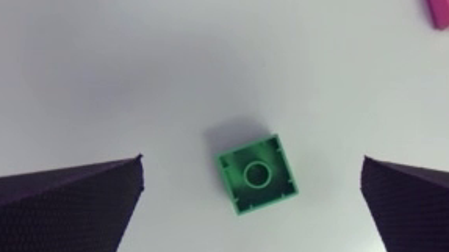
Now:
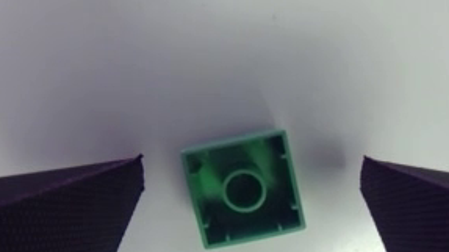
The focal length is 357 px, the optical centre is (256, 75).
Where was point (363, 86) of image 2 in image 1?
[328, 100]
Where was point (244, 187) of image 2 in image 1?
[258, 172]
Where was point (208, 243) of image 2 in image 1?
[239, 210]
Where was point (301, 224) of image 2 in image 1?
[296, 191]
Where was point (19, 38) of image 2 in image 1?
[85, 96]
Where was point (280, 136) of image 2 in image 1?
[275, 138]
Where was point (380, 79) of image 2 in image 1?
[339, 93]
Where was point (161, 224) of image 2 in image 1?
[205, 210]
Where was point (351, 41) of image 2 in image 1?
[315, 71]
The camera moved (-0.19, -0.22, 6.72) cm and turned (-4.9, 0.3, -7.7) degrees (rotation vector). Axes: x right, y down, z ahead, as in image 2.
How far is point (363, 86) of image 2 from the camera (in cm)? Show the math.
Same point in image 1: (328, 100)
Lens distortion: small
Without the rotation = (328, 100) rotated by (4.9, -0.3, 7.7) degrees = (324, 79)
Parallax in x = 324 - 363 = -39 px
Pixels from centre = 324 - 256 = 68 px
Depth = (focal length * move right - pixels from centre * move ahead) / parallax = (357 * (-0.19) - 68 * 6.72) / (-39) = (-67.83 - 456.96) / (-39) = -524.79 / (-39) = 13.5 cm
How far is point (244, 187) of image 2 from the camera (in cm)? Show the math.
Same point in image 1: (258, 172)
Lens distortion: small
Without the rotation = (258, 172) rotated by (4.9, -0.3, 7.7) degrees = (245, 139)
Parallax in y = 139 - 187 = -48 px
Pixels from centre = 139 - 75 = 64 px
Depth = (focal length * move down - pixels from centre * move ahead) / parallax = (357 * (-0.22) - 64 * 6.72) / (-48) = (-78.54 - 430.08) / (-48) = -508.62 / (-48) = 10.6 cm
